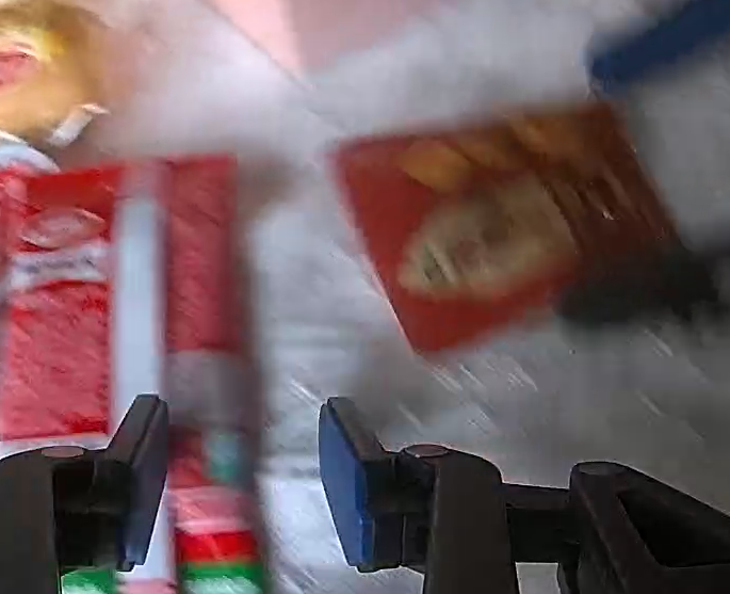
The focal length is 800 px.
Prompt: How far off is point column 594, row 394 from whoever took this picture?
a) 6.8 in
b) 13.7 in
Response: a

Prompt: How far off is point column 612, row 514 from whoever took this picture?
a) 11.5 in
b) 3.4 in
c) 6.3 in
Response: b

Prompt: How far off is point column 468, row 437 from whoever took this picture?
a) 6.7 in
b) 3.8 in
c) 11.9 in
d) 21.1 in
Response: a

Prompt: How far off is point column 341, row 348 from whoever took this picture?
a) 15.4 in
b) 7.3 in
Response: b

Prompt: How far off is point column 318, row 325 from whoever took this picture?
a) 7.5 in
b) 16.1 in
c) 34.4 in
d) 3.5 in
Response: a

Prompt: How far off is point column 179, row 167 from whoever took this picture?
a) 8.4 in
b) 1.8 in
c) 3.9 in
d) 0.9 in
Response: a

